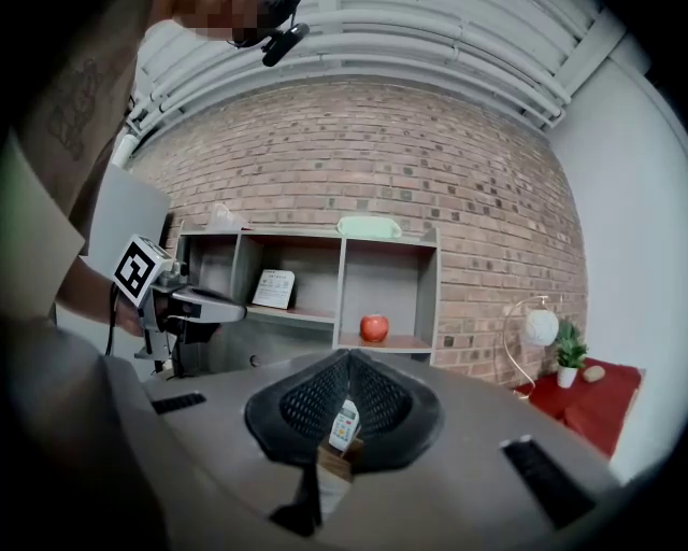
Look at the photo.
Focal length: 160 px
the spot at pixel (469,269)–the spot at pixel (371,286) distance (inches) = 15
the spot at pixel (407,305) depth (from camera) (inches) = 20
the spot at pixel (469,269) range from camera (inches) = 21
